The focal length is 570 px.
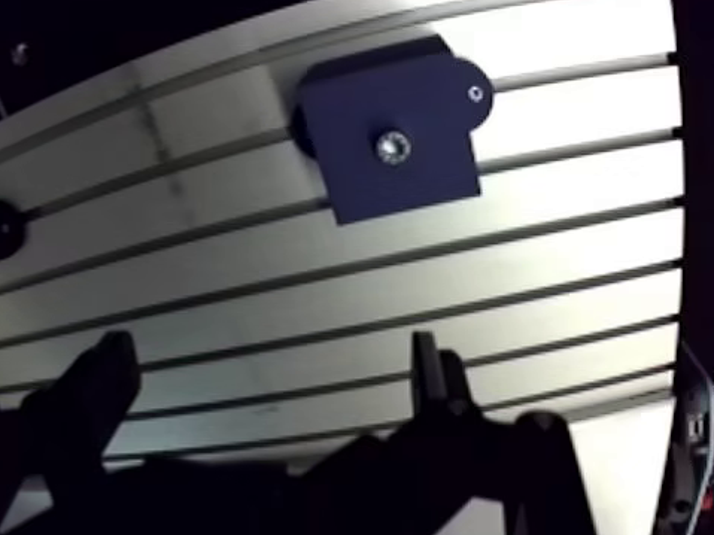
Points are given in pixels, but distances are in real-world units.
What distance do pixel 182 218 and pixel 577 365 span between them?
0.311 metres

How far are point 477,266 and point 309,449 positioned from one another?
222mm

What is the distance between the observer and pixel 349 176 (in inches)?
10.85

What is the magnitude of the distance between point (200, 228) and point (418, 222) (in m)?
0.146

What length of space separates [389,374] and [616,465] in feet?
0.765

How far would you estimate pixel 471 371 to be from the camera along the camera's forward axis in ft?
1.387

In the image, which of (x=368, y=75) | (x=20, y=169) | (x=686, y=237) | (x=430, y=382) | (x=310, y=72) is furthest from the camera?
(x=686, y=237)

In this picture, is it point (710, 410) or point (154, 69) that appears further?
point (710, 410)

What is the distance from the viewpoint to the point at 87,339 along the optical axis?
1.398 ft

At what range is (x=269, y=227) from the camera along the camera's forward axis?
37.0 centimetres

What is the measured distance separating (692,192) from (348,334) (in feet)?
4.408

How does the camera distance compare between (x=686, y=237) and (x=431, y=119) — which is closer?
(x=431, y=119)

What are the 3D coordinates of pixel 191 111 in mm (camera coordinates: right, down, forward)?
(-102, -96, 331)

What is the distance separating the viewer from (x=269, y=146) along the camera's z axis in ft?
1.123

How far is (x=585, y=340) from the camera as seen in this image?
409 mm

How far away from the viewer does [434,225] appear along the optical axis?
0.364m

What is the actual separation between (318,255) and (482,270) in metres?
0.110

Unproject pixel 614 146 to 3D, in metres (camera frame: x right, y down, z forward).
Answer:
(0.165, -0.078, 0.334)

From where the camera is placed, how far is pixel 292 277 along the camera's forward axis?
39.4cm

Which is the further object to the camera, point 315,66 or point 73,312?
point 73,312

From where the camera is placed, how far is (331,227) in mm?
368

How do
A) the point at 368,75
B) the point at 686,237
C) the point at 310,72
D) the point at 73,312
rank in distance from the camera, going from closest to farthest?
the point at 368,75 < the point at 310,72 < the point at 73,312 < the point at 686,237

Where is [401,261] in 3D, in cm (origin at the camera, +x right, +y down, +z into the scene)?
(3.0, -0.4, 38.3)
